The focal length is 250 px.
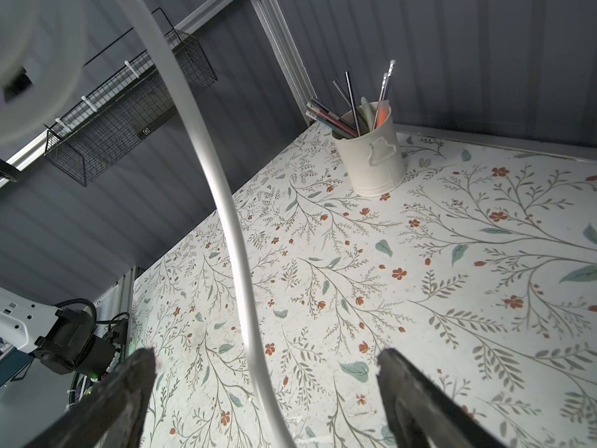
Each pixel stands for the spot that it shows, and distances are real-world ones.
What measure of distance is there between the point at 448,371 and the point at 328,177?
0.376 m

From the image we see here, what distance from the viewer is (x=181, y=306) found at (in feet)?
1.661

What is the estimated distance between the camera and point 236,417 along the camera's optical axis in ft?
1.038

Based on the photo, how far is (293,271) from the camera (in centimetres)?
42.9

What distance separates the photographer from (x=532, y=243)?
30.2 cm

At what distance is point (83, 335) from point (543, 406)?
629 millimetres

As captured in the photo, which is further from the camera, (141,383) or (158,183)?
(158,183)

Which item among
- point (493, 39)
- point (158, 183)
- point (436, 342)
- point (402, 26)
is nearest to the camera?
point (436, 342)

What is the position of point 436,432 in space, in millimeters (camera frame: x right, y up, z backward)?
(35, -50, -70)

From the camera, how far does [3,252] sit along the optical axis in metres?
0.535

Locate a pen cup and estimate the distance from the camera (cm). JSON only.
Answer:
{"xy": [371, 156], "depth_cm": 39.4}

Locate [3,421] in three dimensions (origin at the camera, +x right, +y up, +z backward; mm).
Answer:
(-735, -462, -546)

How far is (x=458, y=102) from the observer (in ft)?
1.499

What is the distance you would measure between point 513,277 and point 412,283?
3.64 inches

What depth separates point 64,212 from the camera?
575 mm

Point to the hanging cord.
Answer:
[231,233]

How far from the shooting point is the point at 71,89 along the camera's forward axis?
0.181 feet

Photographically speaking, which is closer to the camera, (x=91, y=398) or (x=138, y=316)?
(x=91, y=398)

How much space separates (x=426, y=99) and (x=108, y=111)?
68.5cm
